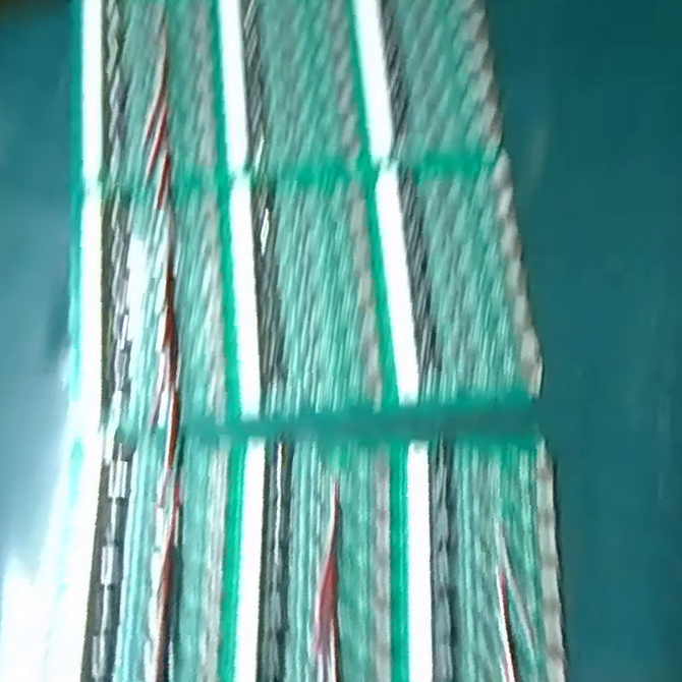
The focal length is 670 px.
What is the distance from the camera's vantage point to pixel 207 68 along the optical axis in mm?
307

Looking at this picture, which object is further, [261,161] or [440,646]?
[261,161]

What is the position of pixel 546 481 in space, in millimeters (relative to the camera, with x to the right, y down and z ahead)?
(80, 55, 263)

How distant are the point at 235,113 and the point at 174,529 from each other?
180 millimetres

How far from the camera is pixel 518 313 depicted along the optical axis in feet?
0.92

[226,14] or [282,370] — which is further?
[226,14]

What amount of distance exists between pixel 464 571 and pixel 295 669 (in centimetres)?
7.2

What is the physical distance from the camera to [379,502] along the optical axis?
10.30 inches

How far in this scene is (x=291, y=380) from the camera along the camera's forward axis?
0.896ft

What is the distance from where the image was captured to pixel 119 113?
11.85 inches

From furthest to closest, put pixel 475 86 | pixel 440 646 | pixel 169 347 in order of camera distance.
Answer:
1. pixel 475 86
2. pixel 169 347
3. pixel 440 646

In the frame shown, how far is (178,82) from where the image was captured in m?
0.30

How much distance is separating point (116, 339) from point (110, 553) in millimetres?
84

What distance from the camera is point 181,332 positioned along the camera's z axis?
28.0 centimetres

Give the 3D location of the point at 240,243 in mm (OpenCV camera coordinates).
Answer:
(-42, -41, 284)

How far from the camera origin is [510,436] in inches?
10.55

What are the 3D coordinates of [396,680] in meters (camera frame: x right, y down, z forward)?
(0.020, 0.124, 0.246)

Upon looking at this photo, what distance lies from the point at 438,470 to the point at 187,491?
9.8 cm

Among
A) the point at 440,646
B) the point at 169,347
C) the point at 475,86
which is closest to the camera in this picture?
the point at 440,646

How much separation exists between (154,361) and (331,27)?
6.85 inches

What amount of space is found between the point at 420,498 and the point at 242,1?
23.6 centimetres

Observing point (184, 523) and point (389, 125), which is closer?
point (184, 523)

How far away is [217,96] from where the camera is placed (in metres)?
0.30
